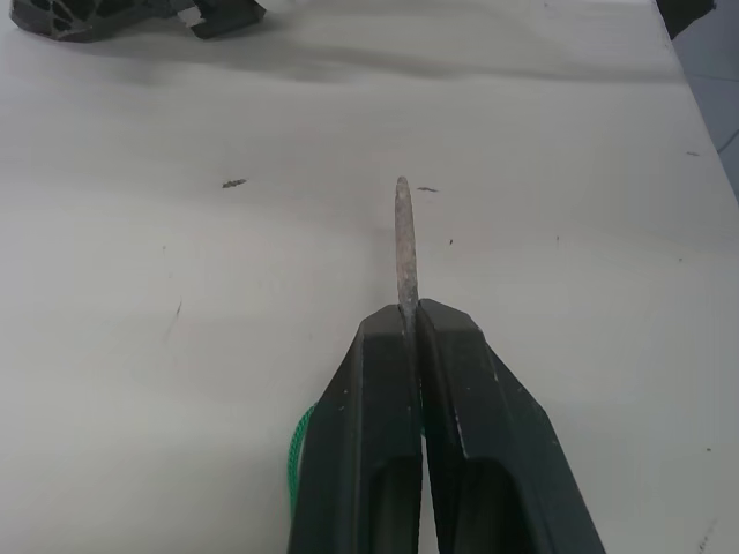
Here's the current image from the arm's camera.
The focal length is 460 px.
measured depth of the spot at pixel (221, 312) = 5 inches
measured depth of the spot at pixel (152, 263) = 5 inches
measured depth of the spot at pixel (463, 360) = 3 inches
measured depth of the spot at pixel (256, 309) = 5 inches
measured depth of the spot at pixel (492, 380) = 3 inches
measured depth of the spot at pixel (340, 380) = 3 inches
